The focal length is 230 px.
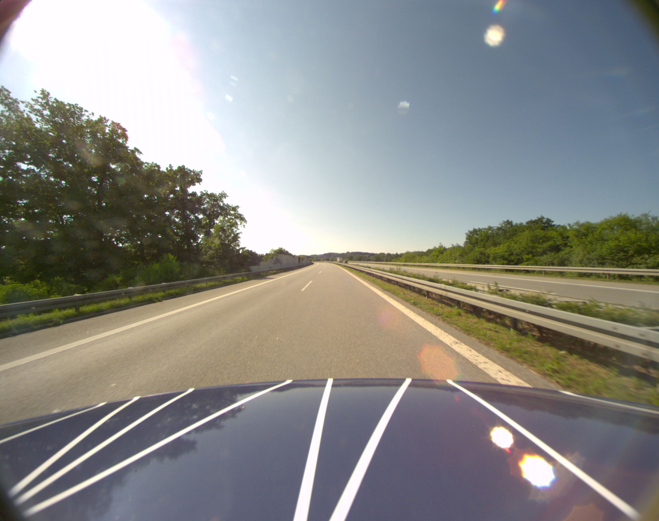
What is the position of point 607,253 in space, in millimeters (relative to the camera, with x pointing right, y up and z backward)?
(18962, 634, -15844)

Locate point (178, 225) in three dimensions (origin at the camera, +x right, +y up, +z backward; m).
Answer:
(-28.88, 7.13, -43.88)

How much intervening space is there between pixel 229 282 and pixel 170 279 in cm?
385

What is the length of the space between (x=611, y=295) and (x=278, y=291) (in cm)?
1513

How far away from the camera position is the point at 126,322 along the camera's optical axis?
702 cm

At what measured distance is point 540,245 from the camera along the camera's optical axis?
23274 mm

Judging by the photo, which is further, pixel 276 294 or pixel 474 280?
pixel 474 280

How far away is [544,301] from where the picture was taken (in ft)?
30.0

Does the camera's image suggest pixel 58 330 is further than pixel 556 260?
No

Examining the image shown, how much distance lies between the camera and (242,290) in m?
14.4

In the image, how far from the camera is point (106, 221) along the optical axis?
27.0m

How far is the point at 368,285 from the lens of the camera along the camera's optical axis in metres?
14.9

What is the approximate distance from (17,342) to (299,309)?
268 inches

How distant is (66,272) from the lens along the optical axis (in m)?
22.4

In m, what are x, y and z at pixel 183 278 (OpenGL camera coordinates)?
(-10.48, -1.06, -16.44)

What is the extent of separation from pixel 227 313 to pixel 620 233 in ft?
85.6

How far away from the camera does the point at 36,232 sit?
25.9 meters

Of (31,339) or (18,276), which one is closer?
(31,339)

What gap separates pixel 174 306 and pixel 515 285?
1805cm

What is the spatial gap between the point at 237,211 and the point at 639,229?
57.7 metres

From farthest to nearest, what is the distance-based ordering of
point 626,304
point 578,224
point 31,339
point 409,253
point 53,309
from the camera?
point 409,253 > point 578,224 > point 626,304 > point 53,309 > point 31,339

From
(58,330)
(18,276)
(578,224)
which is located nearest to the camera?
(58,330)

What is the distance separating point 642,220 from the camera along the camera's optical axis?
1595cm
